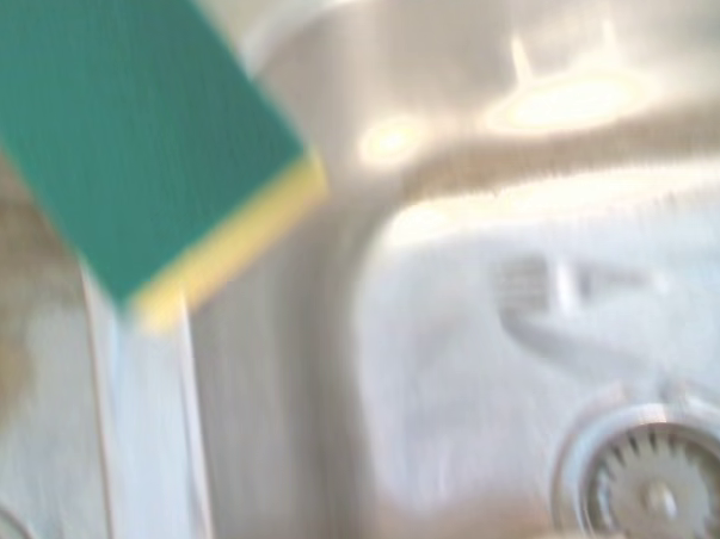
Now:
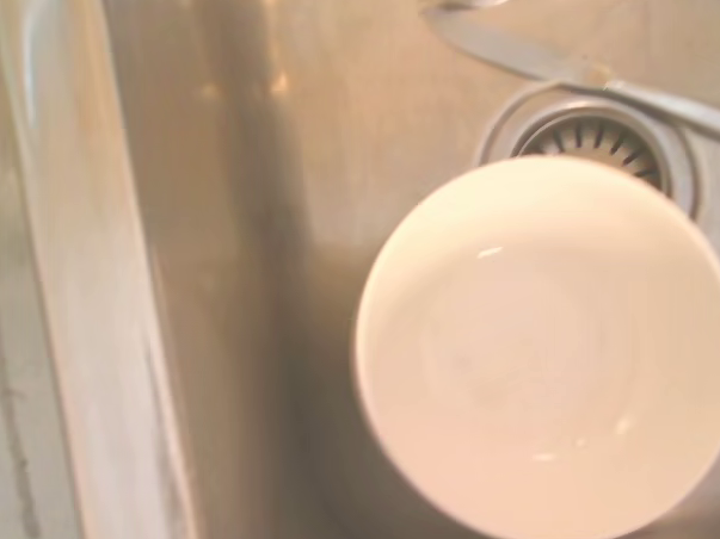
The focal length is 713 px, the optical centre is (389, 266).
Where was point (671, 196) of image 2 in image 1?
out of view
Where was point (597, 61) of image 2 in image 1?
[674, 370]
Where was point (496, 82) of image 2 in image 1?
[570, 387]
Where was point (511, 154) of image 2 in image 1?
[585, 461]
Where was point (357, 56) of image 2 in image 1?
[432, 355]
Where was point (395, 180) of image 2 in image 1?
[466, 482]
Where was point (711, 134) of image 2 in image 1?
out of view
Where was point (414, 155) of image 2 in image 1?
[486, 457]
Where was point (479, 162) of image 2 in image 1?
[551, 468]
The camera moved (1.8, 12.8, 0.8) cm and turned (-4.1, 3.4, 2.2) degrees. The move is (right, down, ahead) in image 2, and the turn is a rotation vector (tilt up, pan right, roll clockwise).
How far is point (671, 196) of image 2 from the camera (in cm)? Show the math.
Match in image 1: out of view, so can't triangulate
Depth ~ 37.5 cm
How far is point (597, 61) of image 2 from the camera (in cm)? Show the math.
Match in image 1: (674, 370)
Lens distortion: small
Without the rotation = (674, 370) rotated by (4.1, -3.4, -2.2) degrees = (627, 307)
Shift in y = 307 - 61 = 246 px
Pixels from centre = 307 - 266 = 41 px
Depth = (focal length * move down - pixels from centre * move ahead) / shift = (713 * 12.8 - 41 * 0.8) / 246 = (9126.4 - 32.8) / 246 = 9093.6 / 246 = 37.0 cm
